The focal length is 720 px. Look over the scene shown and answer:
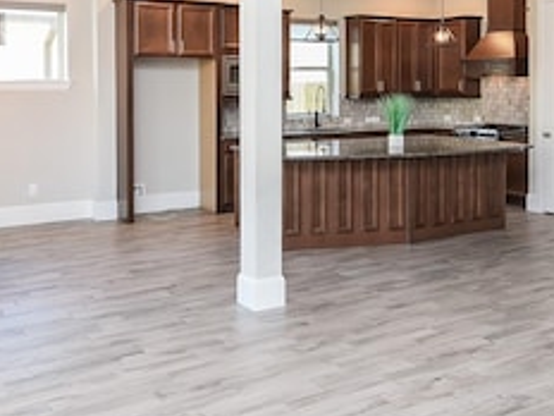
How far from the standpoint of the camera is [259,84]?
15.2 feet

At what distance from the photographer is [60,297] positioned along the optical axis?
510 centimetres

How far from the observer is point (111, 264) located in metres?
6.00

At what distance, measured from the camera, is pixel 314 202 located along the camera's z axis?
635 centimetres

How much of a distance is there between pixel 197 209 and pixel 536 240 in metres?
3.84

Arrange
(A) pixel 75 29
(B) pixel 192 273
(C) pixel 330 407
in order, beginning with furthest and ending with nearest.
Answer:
(A) pixel 75 29
(B) pixel 192 273
(C) pixel 330 407

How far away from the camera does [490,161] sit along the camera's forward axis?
7.13m

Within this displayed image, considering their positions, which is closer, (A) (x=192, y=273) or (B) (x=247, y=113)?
(B) (x=247, y=113)

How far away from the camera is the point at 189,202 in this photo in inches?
341

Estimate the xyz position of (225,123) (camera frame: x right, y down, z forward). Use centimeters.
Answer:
(-59, -101, 832)

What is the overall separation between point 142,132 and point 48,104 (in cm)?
108

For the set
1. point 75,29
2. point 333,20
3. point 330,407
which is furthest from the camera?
point 333,20

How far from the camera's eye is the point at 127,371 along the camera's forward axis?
3.82 meters

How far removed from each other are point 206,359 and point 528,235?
13.7ft

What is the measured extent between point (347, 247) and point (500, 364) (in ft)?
9.06

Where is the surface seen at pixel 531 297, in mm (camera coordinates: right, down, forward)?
(1743, 590, 4963)

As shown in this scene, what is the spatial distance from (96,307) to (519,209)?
5.48m

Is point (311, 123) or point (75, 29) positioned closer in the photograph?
point (75, 29)

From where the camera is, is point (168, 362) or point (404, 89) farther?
point (404, 89)

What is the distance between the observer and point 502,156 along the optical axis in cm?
716

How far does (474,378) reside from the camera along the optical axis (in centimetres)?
363

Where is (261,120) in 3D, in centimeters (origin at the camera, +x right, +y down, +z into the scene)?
(-10, -58, 466)

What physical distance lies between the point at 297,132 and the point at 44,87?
3.12 metres
